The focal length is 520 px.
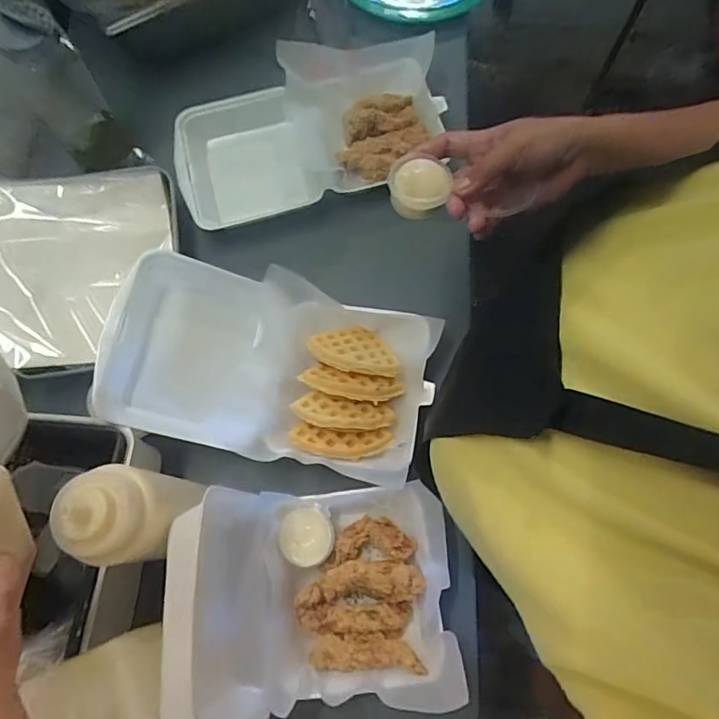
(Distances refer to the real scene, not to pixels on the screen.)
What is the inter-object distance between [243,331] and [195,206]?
0.18 m

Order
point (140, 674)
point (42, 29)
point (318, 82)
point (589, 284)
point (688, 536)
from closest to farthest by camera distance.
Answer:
point (688, 536)
point (589, 284)
point (140, 674)
point (42, 29)
point (318, 82)

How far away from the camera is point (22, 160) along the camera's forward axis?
71.8cm

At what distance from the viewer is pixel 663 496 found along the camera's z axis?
206 mm

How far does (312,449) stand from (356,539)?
0.10 meters

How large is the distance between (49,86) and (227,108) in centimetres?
20.7

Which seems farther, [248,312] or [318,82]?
[318,82]

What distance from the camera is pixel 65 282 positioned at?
611 mm

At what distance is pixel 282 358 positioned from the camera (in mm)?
593

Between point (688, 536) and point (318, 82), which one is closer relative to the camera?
point (688, 536)

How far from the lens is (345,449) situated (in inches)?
21.95

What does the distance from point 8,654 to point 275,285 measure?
0.41 metres

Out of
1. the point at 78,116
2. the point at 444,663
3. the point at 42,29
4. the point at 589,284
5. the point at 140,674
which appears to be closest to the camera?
the point at 589,284

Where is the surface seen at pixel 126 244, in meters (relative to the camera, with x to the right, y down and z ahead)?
(-0.288, -0.142, 0.640)

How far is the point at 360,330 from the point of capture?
1.980 feet

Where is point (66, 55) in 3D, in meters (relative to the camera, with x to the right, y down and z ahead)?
(-0.315, -0.327, 0.556)

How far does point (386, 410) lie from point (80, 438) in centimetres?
31.5

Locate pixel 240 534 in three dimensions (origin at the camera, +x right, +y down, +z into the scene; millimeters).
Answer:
(-119, 174, 515)

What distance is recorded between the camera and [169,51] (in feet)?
2.29

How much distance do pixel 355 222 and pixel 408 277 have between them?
113mm

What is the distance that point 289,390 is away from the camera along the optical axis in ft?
1.90

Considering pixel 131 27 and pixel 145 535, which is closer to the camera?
pixel 145 535

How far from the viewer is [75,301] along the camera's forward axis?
610 millimetres
